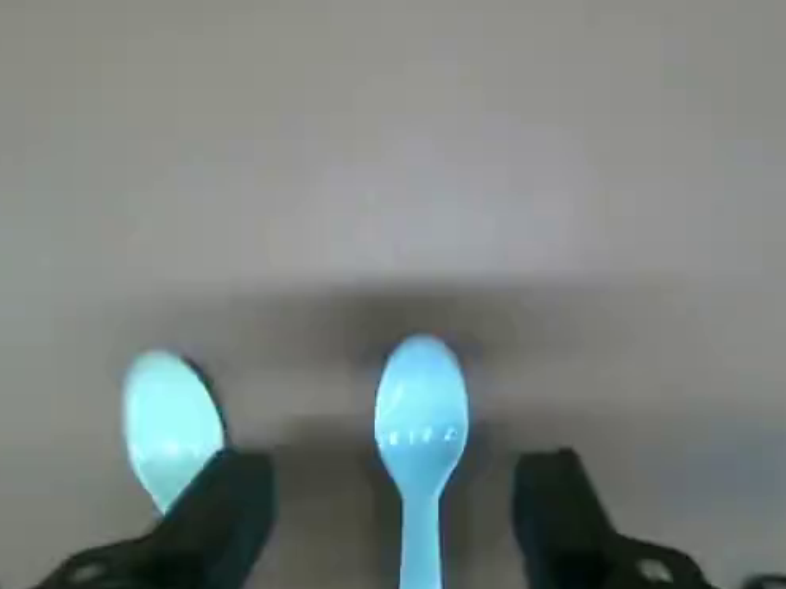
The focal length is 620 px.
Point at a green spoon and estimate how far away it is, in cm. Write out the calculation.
Position in the image: (165, 419)
Edges: (126, 443), (220, 408)
Size in the image = sqrt((220 - 126)**2 + (443 - 408)**2) = 100 px
True size ~ 3.5 cm
Distance from the camera = focal length * true size / size in the image = 620 * 3.5 / 100 = 21.7 cm
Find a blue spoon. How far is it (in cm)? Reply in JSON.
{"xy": [418, 432], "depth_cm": 20.6}
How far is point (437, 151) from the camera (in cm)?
21.9
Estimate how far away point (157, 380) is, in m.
0.213
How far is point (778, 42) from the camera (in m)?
0.222
